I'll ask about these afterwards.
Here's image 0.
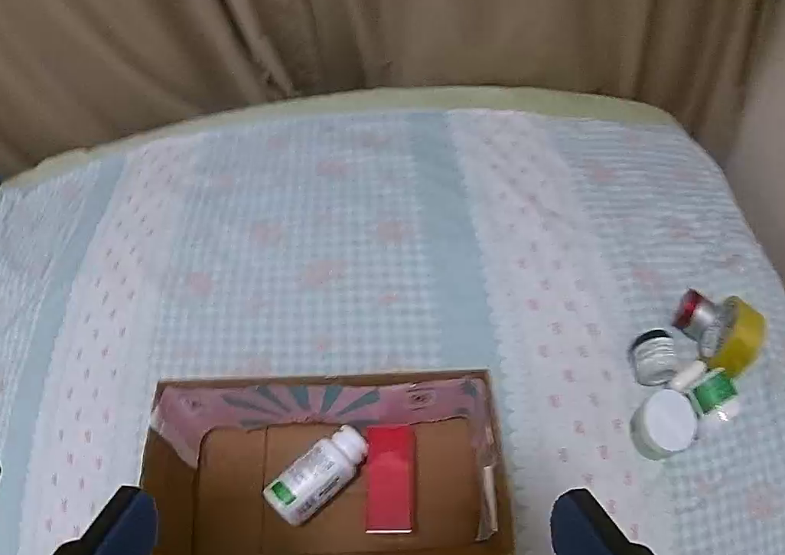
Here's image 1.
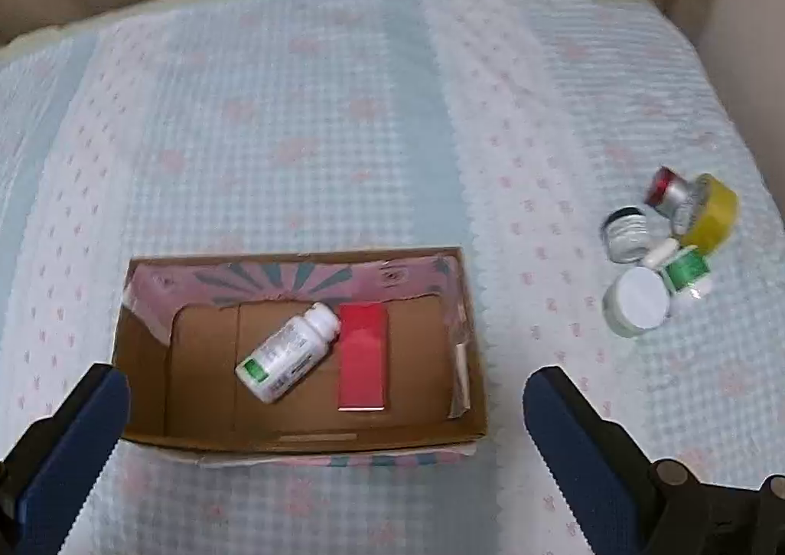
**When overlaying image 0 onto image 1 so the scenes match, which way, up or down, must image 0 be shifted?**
up

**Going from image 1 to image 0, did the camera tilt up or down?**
up

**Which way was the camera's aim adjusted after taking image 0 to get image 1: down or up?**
down

